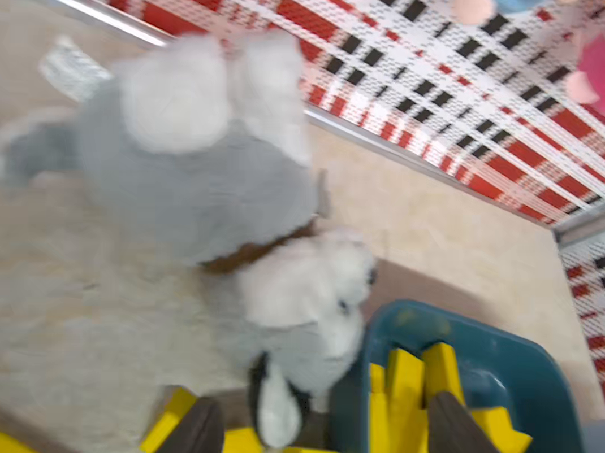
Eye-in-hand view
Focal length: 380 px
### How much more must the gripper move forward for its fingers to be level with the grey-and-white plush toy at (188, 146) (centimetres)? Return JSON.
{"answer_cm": 14.5}

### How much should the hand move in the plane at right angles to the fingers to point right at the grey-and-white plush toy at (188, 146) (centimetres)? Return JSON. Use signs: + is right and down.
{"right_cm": -7.8, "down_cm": -1.4}

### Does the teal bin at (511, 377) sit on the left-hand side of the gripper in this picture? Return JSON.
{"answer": false}

